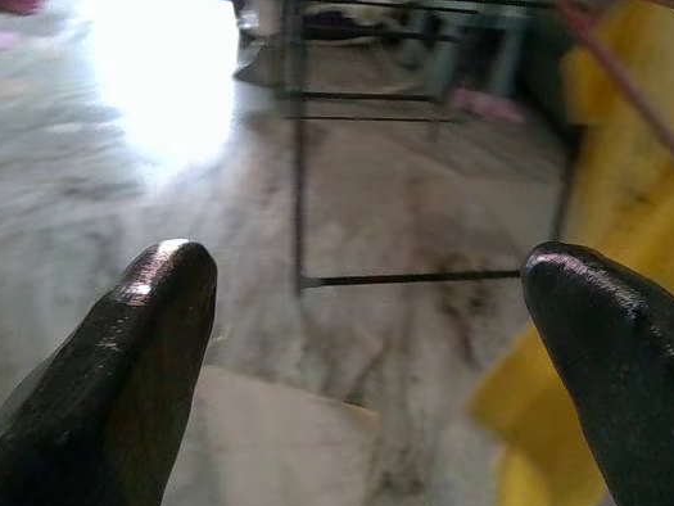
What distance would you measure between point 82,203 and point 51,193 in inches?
3.06

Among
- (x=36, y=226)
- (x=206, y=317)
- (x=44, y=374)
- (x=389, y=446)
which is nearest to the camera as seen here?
(x=44, y=374)

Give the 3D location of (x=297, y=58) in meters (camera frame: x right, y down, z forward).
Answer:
(-0.065, -0.319, 0.851)

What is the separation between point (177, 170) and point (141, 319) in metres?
1.237

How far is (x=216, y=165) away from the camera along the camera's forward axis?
126.6 centimetres

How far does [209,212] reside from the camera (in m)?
1.143

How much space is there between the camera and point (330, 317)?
97.7 cm

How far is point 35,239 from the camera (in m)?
1.031

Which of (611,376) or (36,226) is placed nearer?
(611,376)

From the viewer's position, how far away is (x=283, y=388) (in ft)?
2.856

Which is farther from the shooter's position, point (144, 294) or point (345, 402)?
point (345, 402)

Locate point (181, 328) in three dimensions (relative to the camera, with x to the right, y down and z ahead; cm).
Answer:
(-2.4, 1.2, 8.3)

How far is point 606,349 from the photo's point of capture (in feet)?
0.251

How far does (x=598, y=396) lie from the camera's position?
7.9 centimetres

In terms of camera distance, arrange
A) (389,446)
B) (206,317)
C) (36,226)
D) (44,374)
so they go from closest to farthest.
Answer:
(44,374) → (206,317) → (389,446) → (36,226)

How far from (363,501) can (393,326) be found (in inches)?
12.52

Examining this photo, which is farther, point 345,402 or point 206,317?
point 345,402

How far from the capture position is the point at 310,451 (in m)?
0.807

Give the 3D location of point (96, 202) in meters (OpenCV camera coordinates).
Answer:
(-0.517, -0.109, 1.128)

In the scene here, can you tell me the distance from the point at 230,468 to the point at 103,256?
0.495 meters

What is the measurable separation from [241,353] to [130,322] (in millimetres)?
863

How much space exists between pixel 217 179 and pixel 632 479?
122.0cm

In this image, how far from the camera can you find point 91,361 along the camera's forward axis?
0.205ft
